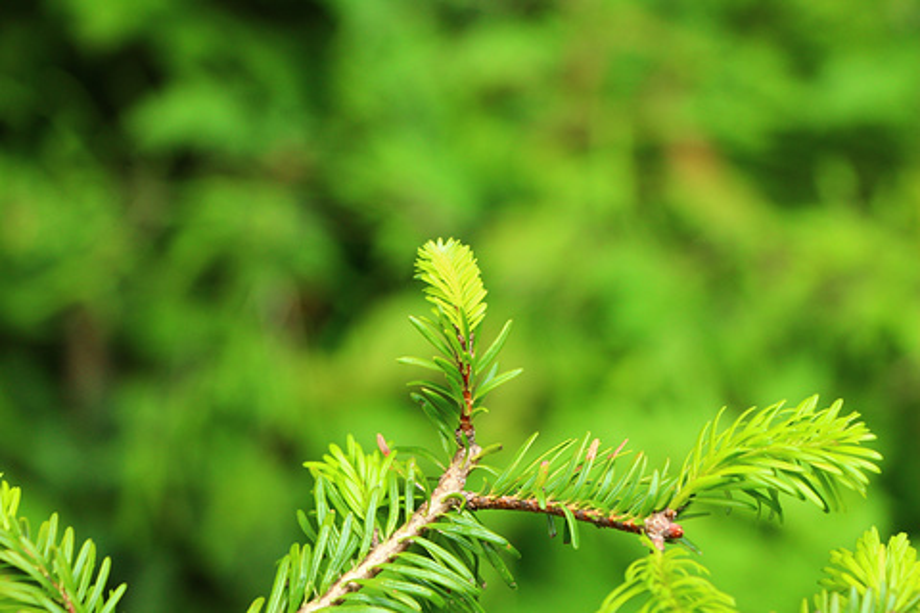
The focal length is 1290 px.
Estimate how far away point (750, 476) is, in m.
0.376
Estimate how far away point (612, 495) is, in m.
0.393
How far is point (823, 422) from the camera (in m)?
0.390
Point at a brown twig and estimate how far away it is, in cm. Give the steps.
Position in the image: (597, 518)
Edges: (466, 499), (683, 531)
Apparent size = √((683 − 466)² + (531 − 499)²) = 219 px
Real size ≈ 6.5 cm
Depth = focal length × real size ÷ apparent size = 1290 × 6.5 ÷ 219 = 38.3 cm
